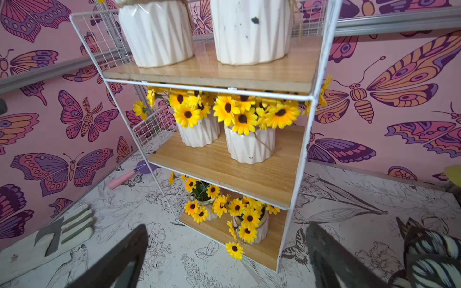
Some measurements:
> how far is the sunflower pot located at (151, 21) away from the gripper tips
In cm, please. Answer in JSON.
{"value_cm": 22.7}
